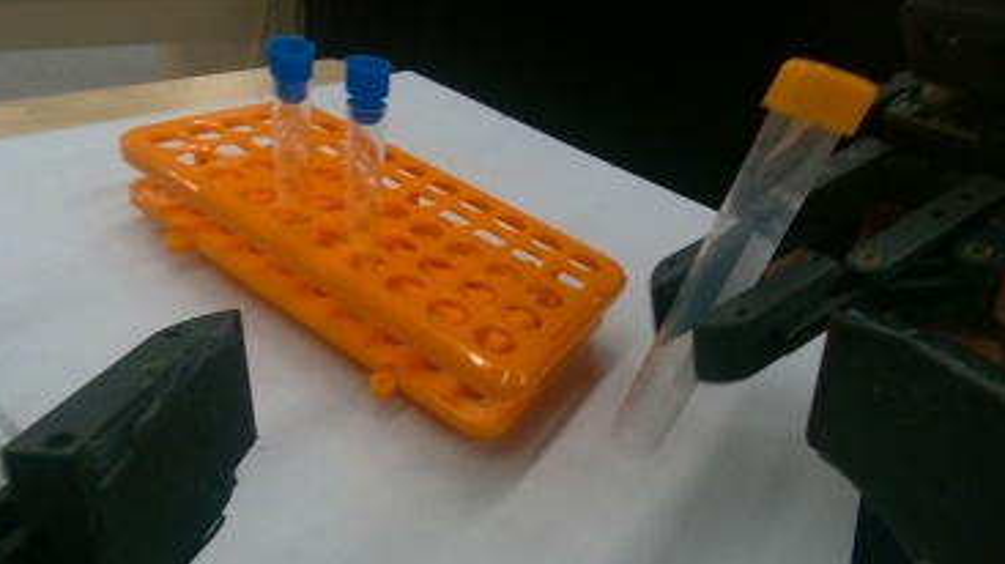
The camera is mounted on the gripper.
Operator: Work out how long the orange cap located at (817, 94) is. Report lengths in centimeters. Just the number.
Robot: 2.0
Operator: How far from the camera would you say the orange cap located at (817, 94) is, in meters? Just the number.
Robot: 0.125
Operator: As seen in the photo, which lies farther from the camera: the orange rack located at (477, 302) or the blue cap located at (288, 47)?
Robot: orange rack
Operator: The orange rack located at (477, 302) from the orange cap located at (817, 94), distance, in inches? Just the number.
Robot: 5.9
